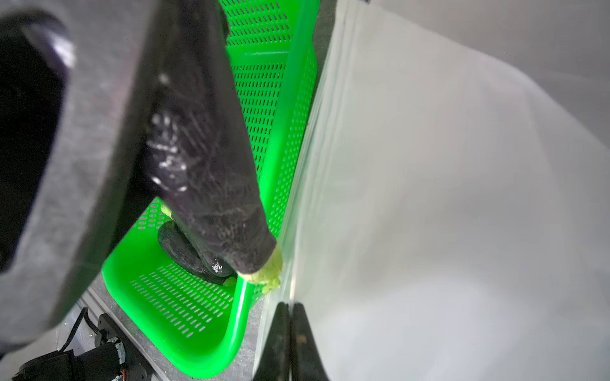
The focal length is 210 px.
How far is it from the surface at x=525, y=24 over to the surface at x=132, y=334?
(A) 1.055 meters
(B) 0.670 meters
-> B
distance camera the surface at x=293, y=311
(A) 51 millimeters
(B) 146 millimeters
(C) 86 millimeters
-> C
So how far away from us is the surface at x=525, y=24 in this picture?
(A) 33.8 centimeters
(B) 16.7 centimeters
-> B
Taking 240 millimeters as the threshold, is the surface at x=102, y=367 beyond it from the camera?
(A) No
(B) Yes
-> B
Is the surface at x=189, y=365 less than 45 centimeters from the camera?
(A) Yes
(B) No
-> A
